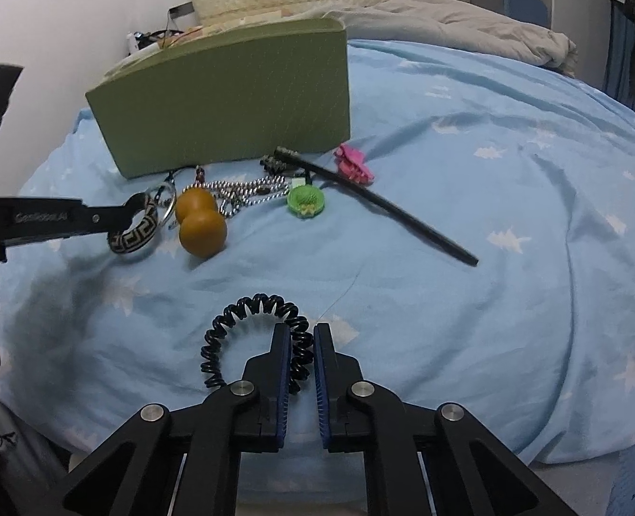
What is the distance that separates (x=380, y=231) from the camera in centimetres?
17.0

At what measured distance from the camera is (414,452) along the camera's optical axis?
0.05 metres

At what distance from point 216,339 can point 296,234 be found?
7.6 cm

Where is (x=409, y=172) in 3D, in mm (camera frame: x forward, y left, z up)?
(213, -72, 66)

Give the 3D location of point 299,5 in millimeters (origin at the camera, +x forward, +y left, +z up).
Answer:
(1267, 72, 1514)

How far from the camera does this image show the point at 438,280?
14.4 centimetres

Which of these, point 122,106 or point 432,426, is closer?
point 432,426

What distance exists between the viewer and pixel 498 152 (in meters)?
0.23

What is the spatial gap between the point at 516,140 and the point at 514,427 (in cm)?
28.3

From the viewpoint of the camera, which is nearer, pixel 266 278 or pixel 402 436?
pixel 402 436

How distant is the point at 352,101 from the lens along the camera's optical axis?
1.036 feet

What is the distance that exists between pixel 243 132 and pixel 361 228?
0.452 ft

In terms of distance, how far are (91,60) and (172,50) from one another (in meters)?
1.38

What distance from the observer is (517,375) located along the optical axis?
10.9 cm

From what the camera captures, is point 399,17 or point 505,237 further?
point 399,17

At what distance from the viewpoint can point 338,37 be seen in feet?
0.54

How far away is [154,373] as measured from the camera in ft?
0.41

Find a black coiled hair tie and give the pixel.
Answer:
(248, 306)

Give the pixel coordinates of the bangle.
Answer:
(134, 237)
